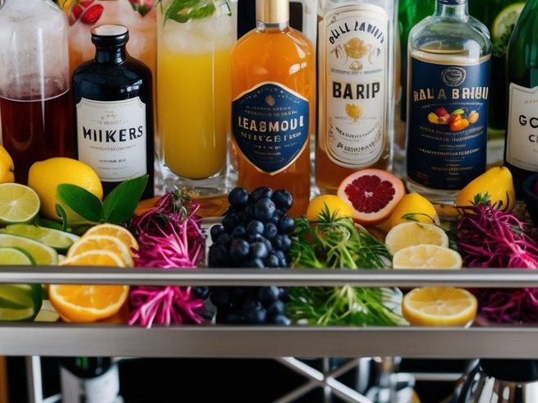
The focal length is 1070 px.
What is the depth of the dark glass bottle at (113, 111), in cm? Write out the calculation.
Edges: (105, 24), (109, 193)
Actual span ≈ 15.9 cm
Apparent span = √((109 - 105)² + (193 - 24)²) = 169 px
Distance from the camera = focal length · actual span / apparent span = 1070 · 15.9 / 169 = 100.7 cm
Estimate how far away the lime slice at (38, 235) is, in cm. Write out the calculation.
Edges: (8, 225), (72, 245)
Actual span ≈ 5.9 cm
Apparent span = √((72 - 8)² + (245 - 225)²) = 67 px
Distance from the camera = focal length · actual span / apparent span = 1070 · 5.9 / 67 = 94.2 cm
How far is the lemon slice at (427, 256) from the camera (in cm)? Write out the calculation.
Edges: (393, 256), (460, 256)
Actual span ≈ 5.7 cm
Apparent span = 460 - 393 = 67 px
Distance from the camera = focal length · actual span / apparent span = 1070 · 5.7 / 67 = 91.0 cm
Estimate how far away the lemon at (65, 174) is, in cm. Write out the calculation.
Edges: (27, 184), (102, 184)
Actual span ≈ 6.9 cm
Apparent span = 102 - 27 = 75 px
Distance from the camera = focal length · actual span / apparent span = 1070 · 6.9 / 75 = 98.4 cm
